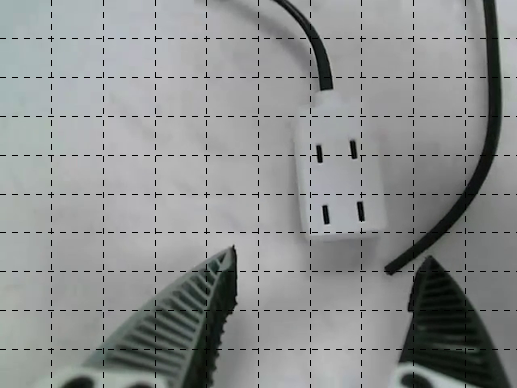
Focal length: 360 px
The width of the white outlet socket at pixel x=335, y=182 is 3.3 cm.
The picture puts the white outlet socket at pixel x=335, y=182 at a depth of 14.6 cm.
